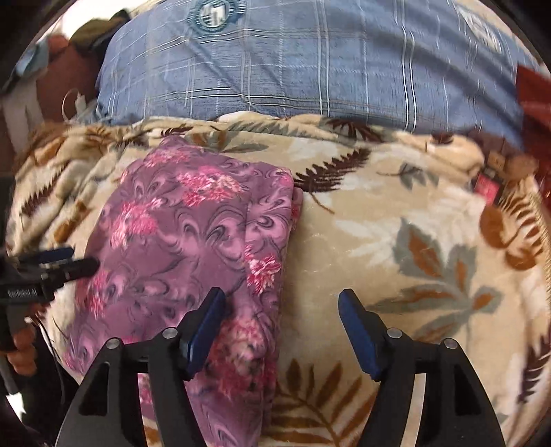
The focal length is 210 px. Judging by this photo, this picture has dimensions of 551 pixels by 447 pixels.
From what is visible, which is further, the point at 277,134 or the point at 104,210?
the point at 277,134

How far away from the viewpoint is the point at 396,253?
0.17 meters

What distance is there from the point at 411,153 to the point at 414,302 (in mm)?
240

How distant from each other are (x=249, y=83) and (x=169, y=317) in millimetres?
404

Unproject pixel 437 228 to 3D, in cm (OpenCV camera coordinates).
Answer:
(17.3, -0.6, 18.0)

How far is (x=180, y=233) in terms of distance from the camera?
146 mm

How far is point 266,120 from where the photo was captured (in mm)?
339

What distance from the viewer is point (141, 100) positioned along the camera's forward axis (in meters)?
0.38

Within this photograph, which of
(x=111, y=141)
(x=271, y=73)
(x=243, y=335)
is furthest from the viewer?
(x=111, y=141)

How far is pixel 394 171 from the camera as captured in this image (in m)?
0.25

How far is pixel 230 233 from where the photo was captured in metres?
0.14

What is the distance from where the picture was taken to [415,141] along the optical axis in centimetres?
27.3

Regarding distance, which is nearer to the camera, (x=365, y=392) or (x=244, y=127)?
(x=365, y=392)

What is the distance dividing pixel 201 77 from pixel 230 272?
0.43m

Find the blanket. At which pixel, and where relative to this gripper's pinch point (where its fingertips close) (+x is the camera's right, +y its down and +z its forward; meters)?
[396,241], offset (0.112, -0.030, 0.049)

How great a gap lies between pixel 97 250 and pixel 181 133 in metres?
0.29

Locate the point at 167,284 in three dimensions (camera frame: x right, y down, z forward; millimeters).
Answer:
(-71, 33, 122)

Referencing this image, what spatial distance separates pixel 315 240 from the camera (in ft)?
0.63
